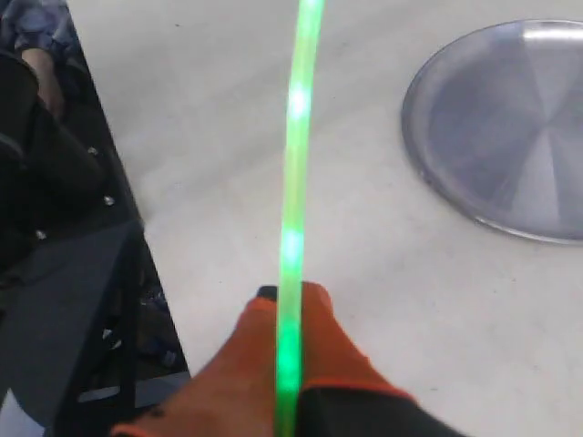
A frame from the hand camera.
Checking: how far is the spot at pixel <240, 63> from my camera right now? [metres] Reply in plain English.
The spot at pixel <240, 63> sits 0.556m from the camera.

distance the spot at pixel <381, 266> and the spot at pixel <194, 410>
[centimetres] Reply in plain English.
In the real scene, the spot at pixel <381, 266> and the spot at pixel <194, 410> are separated by 33.4cm, point to point.

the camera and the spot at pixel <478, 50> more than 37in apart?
No

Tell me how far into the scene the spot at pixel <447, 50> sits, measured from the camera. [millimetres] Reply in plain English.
Relative to the camera, the spot at pixel <447, 50> sits at a depth of 477mm.

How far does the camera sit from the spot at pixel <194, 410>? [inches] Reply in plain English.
The spot at pixel <194, 410> lies at roughly 2.5in from the camera.

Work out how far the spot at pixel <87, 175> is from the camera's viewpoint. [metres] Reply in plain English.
In this image, the depth of the spot at pixel <87, 175> is roughly 0.432m.

